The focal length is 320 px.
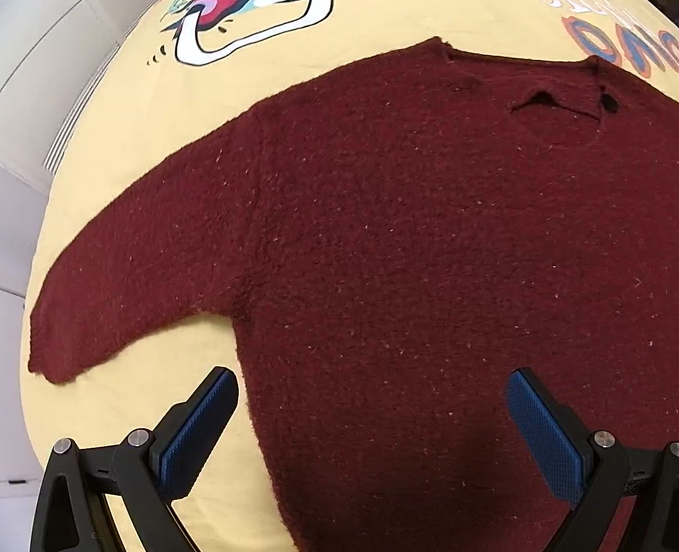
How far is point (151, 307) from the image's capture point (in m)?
0.223

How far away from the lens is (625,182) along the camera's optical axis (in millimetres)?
164

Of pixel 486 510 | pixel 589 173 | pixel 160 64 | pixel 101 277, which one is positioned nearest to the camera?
pixel 486 510

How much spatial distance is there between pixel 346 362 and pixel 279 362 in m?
0.043

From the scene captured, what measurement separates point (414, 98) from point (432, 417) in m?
0.225

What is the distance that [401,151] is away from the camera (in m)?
0.207

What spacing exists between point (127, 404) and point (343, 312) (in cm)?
21.9

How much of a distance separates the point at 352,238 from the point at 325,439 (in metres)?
0.127

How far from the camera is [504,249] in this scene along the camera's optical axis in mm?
179

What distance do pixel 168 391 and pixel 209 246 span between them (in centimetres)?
12.0

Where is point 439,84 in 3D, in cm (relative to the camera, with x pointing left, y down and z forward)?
(-7.6, -15.4, 21.2)

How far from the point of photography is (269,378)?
19.2 centimetres

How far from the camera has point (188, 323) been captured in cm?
22.4

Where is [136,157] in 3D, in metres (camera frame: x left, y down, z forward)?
(0.241, -0.136, 0.300)

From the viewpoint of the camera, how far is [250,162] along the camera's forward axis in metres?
0.231

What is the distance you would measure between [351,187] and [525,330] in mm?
145

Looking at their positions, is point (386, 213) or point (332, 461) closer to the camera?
point (332, 461)

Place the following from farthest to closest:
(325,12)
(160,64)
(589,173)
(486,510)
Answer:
1. (160,64)
2. (325,12)
3. (589,173)
4. (486,510)

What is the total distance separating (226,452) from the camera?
0.195 m

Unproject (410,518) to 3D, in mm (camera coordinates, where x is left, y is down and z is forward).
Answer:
(-39, 151, 152)

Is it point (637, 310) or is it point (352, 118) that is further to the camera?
point (352, 118)

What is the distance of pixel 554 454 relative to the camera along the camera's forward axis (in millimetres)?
61

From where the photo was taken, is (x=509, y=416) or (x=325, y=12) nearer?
(x=509, y=416)
